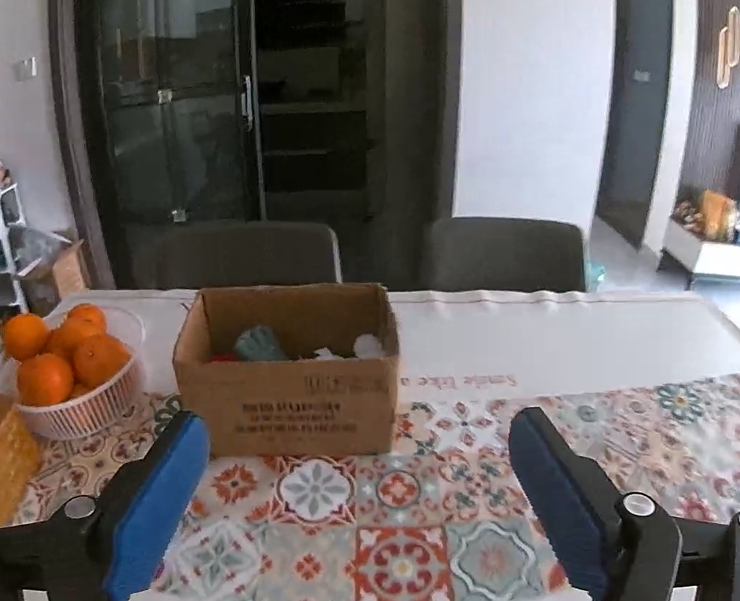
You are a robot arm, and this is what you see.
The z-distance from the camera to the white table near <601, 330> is 0.73 m.
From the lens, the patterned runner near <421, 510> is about 0.44 m away.
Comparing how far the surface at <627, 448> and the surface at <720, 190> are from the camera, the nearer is the surface at <627, 448>.
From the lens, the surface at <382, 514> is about 0.43 m away.
